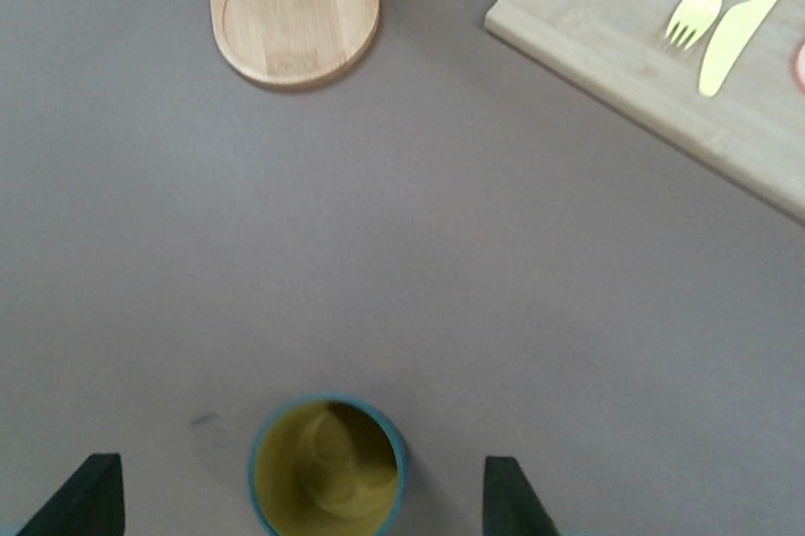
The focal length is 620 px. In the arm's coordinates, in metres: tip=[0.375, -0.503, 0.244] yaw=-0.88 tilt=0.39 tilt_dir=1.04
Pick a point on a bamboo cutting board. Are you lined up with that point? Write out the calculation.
Bamboo cutting board: pixel (587, 8)
Where the gripper would land: (384, 458)
Gap right in the picture ~ 0.163 m
Gap up in the picture ~ 0.314 m
Picture right, in the arm's axes = (cos(yaw), sin(yaw)) = (cos(-0.88), sin(-0.88)) = (0.637, -0.771)
Picture up, in the arm's axes = (-sin(yaw), cos(yaw)) = (0.771, 0.637)
Move = gap right * picture right + gap up * picture up = 0.163 * (0.637, -0.771) + 0.314 * (0.771, 0.637) = (0.346, 0.074) m
New position = tip + move = (0.375, -0.503) + (0.346, 0.074) = (0.721, -0.429) m
Length of the move = sqrt(0.346**2 + 0.074**2) = 0.354 m
Lined up (within 0.02 m)? 0.354 >= 0.02, so no
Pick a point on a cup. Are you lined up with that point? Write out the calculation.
Cup: pixel (328, 462)
Where the gripper would land: (384, 458)
Gap right in the picture ~ -0.038 m
Gap up in the picture ~ -0.002 m
Picture right, in the arm's axes = (cos(yaw), sin(yaw)) = (cos(-0.88), sin(-0.88)) = (0.637, -0.771)
Picture up, in the arm's axes = (-sin(yaw), cos(yaw)) = (0.771, 0.637)
Move = gap right * picture right + gap up * picture up = -0.038 * (0.637, -0.771) + (-0.002) * (0.771, 0.637) = (-0.026, 0.028) m
New position = tip + move = (0.375, -0.503) + (-0.026, 0.028) = (0.349, -0.475) m
Length of the move = sqrt((-0.026)**2 + 0.028**2) = 0.038 m
Lined up (within 0.02 m)? 0.038 >= 0.02, so no
